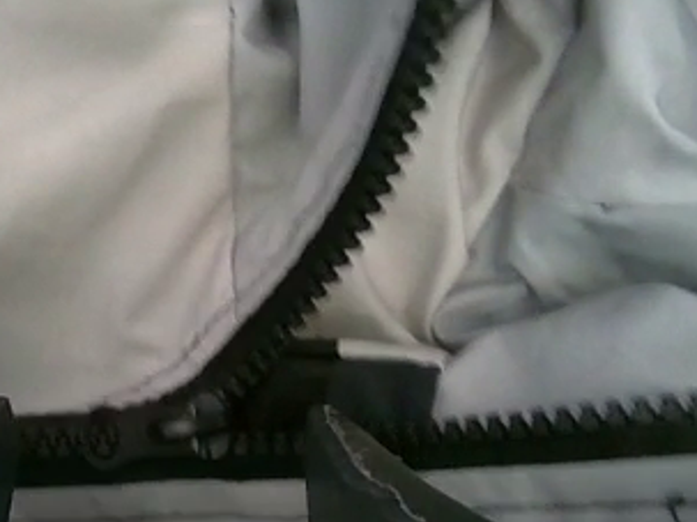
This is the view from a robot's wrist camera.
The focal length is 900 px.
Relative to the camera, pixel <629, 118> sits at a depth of 15.8 cm.
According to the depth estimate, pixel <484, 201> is 17.2 cm from the camera.
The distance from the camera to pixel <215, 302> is 15.4 cm.
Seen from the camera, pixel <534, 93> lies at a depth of 16.8 cm.
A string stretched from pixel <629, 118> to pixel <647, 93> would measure 0.5 cm.
